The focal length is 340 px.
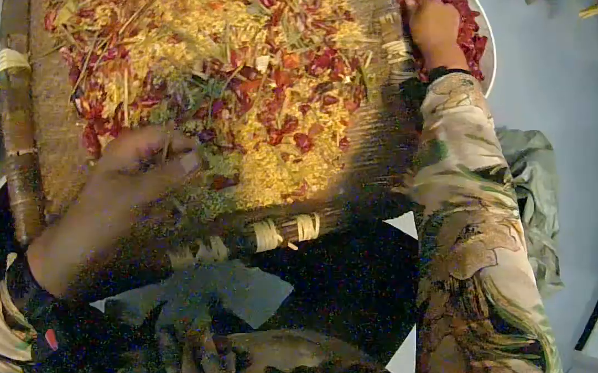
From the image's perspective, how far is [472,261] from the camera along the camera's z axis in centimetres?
24.3

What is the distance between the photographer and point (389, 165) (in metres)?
0.472

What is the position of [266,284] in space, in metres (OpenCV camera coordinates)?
(-0.040, 0.120, 0.403)

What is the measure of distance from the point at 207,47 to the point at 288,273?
311 millimetres

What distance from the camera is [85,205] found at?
0.376 meters

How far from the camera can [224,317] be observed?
1.283ft

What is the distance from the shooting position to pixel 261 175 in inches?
18.87

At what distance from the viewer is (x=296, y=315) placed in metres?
0.412

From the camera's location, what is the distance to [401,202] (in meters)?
0.454

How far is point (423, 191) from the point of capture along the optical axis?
1.134ft

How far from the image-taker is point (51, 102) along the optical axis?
0.349m

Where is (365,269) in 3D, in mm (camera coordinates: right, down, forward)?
(86, 112, 436)

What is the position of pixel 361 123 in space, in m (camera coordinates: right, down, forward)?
(0.094, -0.094, 0.497)
